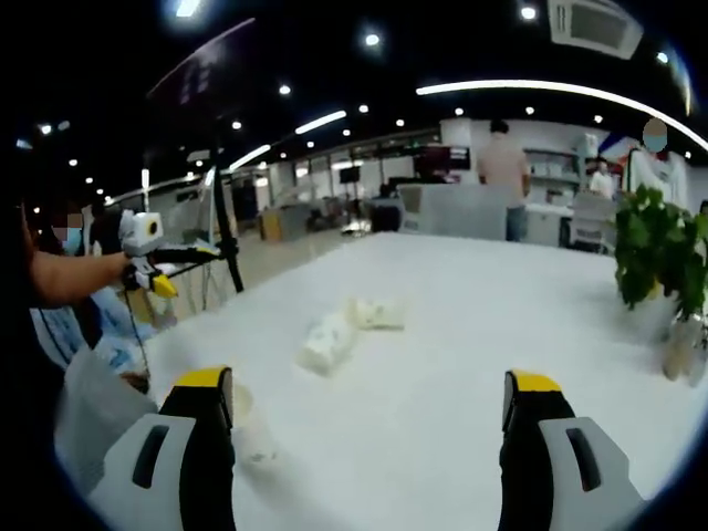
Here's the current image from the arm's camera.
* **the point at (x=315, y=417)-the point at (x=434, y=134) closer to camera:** The point at (x=315, y=417).
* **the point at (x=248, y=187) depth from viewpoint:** 206.0 in.
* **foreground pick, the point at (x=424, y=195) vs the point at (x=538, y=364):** The point at (x=538, y=364).
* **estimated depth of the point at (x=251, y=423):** 9.4 in.
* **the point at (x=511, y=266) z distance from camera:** 26.2 in.
